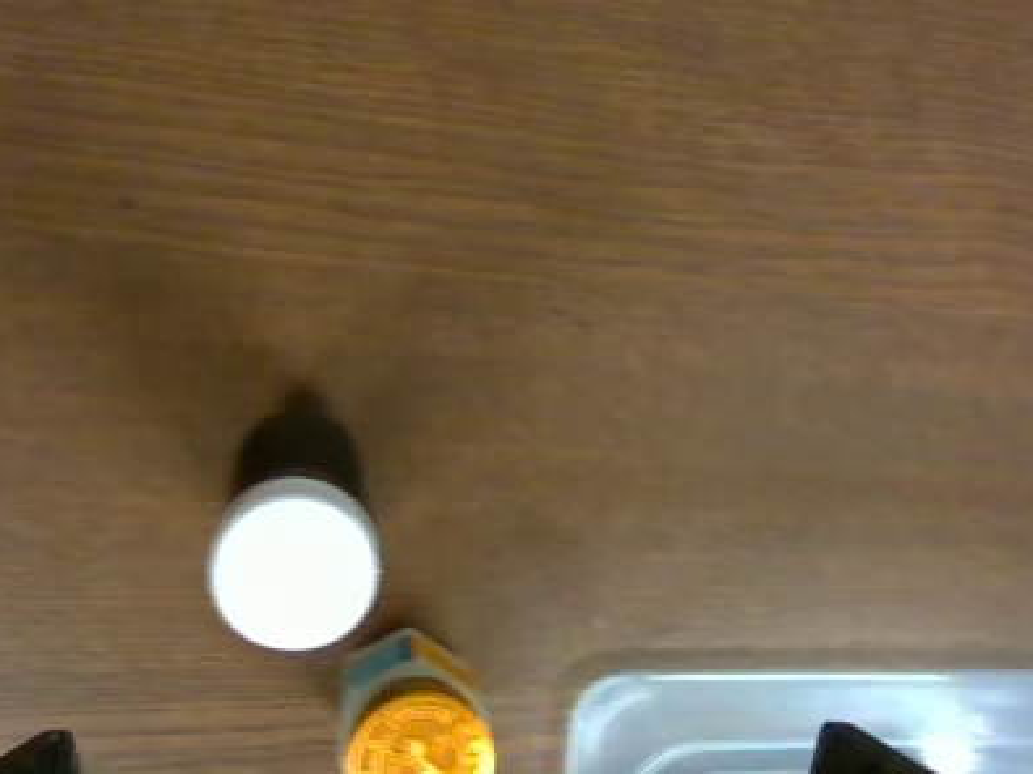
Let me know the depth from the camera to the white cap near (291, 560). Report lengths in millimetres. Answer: 157 millimetres
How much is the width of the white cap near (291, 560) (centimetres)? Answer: 3 centimetres
